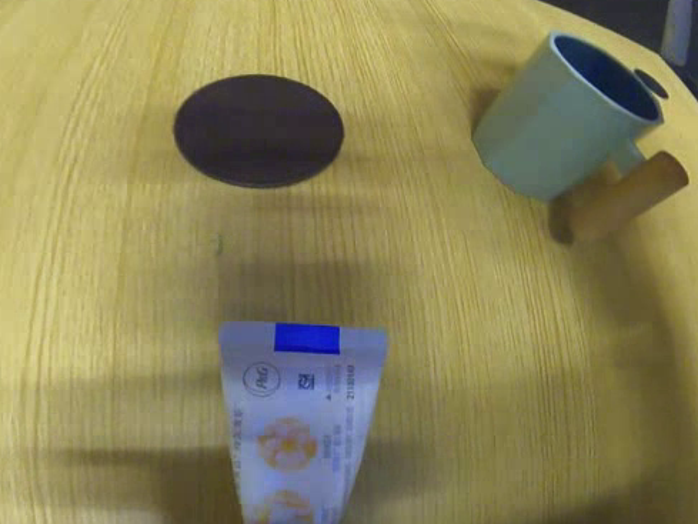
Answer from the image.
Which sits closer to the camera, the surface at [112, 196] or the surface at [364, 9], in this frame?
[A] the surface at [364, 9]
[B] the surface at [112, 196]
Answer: B
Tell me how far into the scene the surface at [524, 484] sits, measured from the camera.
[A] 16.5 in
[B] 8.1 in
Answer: B
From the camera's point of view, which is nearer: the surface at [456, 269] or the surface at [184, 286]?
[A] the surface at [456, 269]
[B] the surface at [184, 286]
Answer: B
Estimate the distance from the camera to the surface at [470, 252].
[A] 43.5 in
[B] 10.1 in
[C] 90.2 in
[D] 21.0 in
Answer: B
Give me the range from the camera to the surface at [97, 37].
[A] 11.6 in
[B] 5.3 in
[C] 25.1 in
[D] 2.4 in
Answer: A
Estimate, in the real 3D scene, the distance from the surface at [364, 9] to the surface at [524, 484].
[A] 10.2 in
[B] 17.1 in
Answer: B
